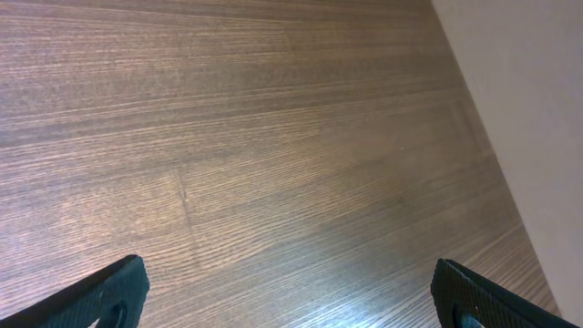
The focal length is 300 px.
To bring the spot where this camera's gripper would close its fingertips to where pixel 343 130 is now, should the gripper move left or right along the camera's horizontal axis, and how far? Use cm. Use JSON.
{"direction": "right", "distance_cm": 6.9}

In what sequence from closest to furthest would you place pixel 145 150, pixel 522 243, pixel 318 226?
pixel 145 150, pixel 318 226, pixel 522 243

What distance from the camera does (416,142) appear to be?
16.57 inches

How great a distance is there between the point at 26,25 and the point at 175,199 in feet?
0.65

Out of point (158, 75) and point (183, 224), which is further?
point (158, 75)

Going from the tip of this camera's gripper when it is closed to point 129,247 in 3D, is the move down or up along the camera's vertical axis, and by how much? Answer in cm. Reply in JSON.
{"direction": "down", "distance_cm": 3.7}

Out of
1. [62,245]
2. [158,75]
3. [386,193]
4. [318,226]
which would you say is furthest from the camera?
[386,193]

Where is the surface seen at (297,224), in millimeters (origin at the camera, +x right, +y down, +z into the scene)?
(9, 66, 316)

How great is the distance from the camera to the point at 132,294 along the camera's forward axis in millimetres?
87

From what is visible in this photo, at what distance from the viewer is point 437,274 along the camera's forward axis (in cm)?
9.2

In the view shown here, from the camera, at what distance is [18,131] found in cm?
23.6

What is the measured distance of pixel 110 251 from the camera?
0.796ft

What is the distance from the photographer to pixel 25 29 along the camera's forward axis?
0.26m

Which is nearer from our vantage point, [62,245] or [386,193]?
[62,245]

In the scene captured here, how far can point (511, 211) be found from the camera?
1.551ft

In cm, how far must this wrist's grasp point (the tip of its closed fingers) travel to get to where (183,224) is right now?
20.2

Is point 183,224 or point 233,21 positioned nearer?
point 183,224

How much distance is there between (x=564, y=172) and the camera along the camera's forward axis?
42.4cm

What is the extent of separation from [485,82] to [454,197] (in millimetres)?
209

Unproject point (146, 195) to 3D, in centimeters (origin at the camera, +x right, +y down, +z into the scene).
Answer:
(-12.8, 2.9, 26.3)

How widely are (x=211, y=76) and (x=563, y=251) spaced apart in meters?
0.56

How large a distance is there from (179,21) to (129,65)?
2.97 inches

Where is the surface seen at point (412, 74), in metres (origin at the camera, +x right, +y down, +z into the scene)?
(0.190, -0.136, 0.453)

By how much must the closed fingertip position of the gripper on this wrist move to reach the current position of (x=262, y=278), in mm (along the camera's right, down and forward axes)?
(-25, 78, 193)

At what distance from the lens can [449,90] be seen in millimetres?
481

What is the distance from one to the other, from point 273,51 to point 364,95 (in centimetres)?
13.6

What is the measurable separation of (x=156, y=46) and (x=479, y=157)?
1.598 ft
